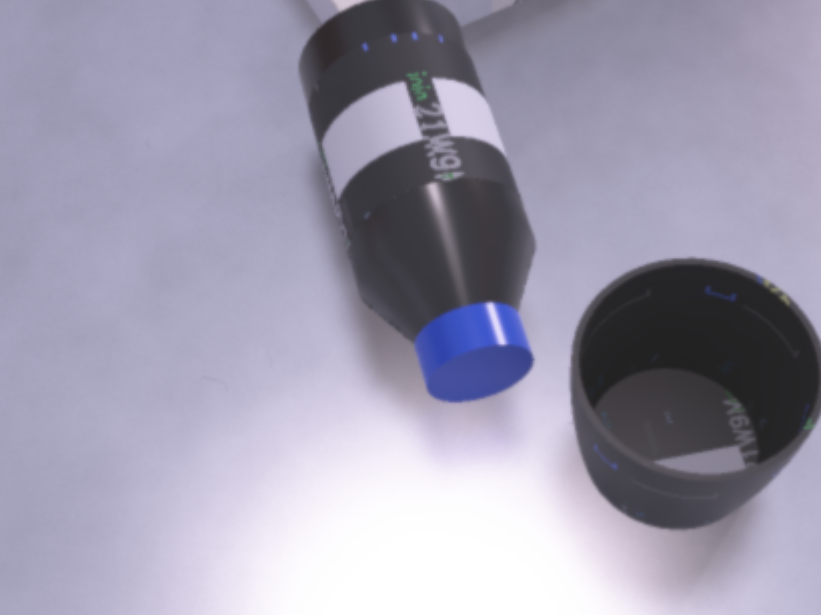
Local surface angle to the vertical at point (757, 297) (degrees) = 4
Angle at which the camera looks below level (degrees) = 59
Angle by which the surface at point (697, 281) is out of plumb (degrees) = 4
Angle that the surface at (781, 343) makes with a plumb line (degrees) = 6
